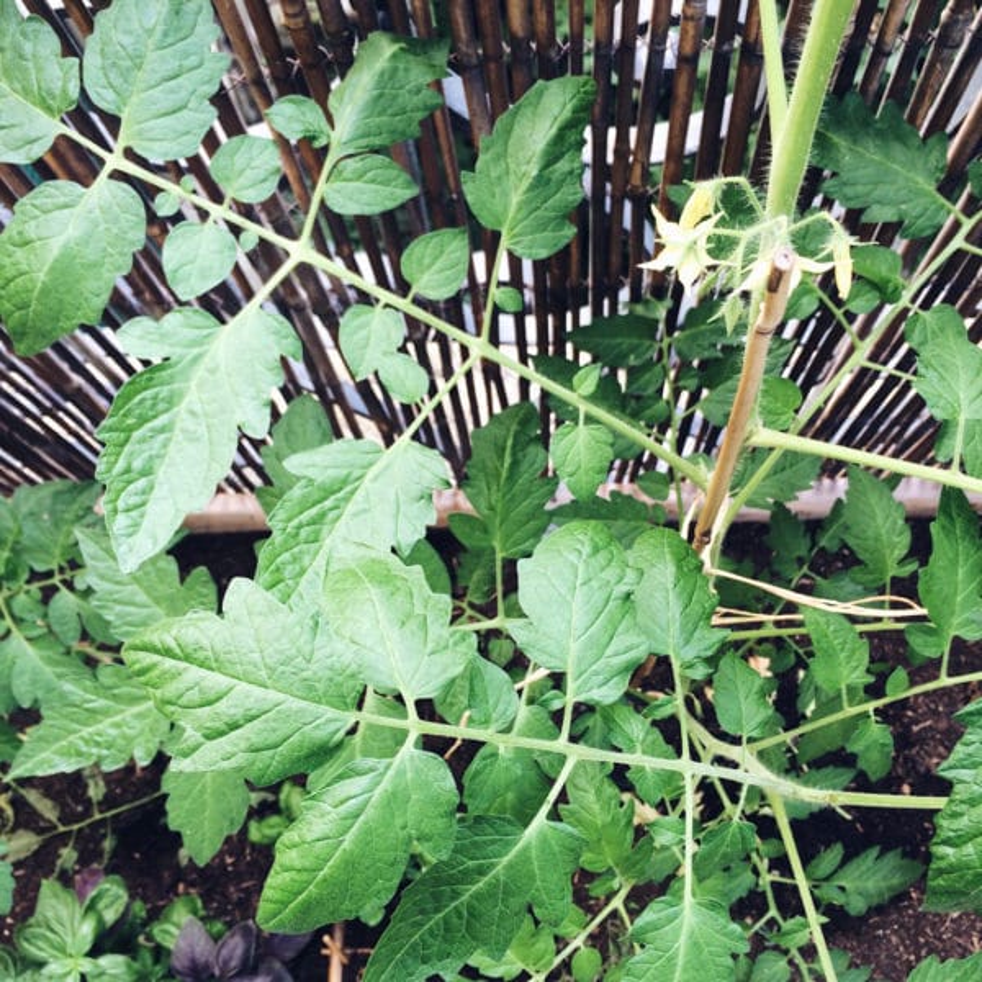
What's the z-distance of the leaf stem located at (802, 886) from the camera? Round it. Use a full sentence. The distance from the camera to the leaf stem located at (802, 886) is 63 cm.
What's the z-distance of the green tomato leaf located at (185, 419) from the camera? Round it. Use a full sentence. The distance from the camera to the green tomato leaf located at (185, 419) is 56 cm.
